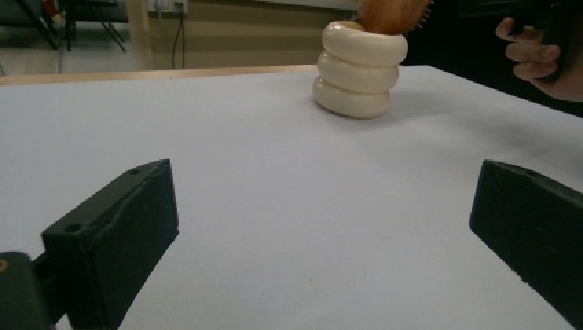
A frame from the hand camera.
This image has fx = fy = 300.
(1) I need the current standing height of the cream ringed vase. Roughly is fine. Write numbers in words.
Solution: Ten centimetres.
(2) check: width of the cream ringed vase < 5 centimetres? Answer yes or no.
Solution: No.
